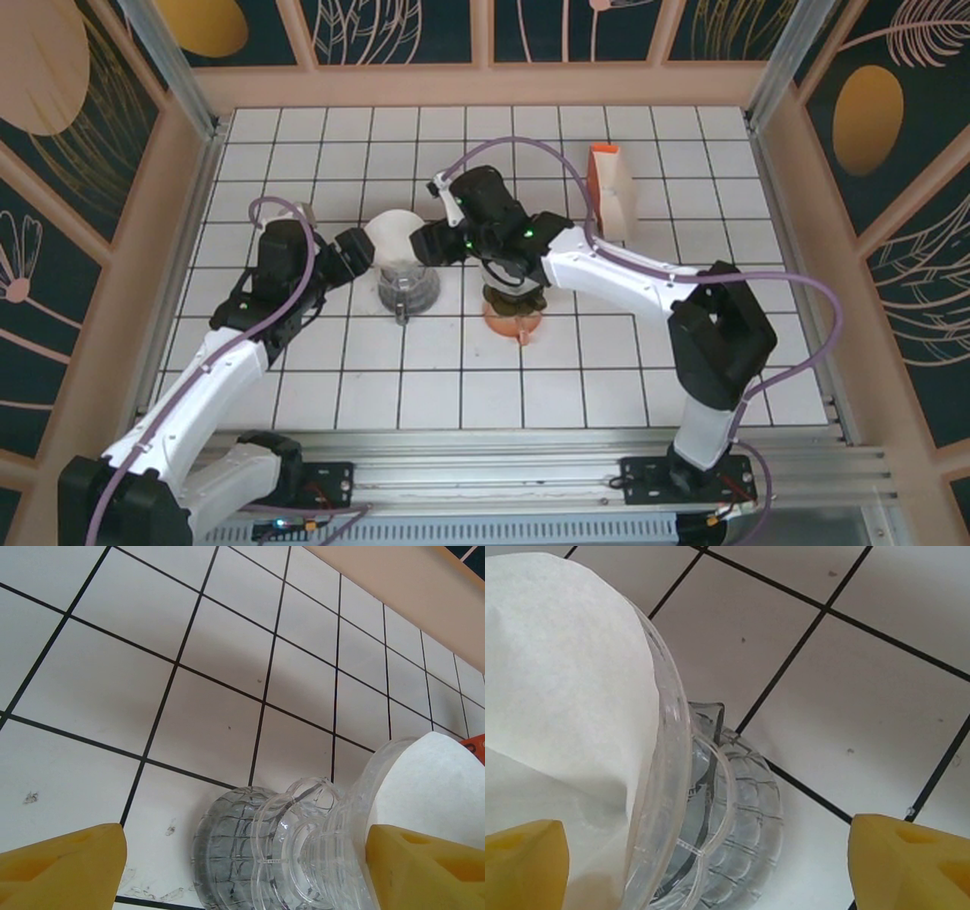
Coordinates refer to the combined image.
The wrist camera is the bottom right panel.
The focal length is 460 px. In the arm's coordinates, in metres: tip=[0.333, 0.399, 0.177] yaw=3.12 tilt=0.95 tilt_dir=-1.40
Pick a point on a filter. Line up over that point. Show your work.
Filter: at (500, 692)
Going straight down, the gripper lands at: (787, 874)
Error right in the picture: about -0.057 m
Error up in the picture: about 0.041 m
Picture right, in the arm's axes = (cos(yaw), sin(yaw)) = (cos(3.12), sin(3.12)) = (-1.000, 0.022)
Picture up, in the arm's axes = (-sin(yaw), cos(yaw)) = (-0.022, -1.000)
Move = error right * picture right + error up * picture up = -0.057 * (-1.000, 0.022) + 0.041 * (-0.022, -1.000) = (0.056, -0.042) m
Target = tip + move = (0.333, 0.399) + (0.056, -0.042) = (0.389, 0.357) m
Length of the move = sqrt(0.056^2 + (-0.042)^2) = 0.070 m
Lined up before moving (within 0.02 m)? 0.070 >= 0.02, so no
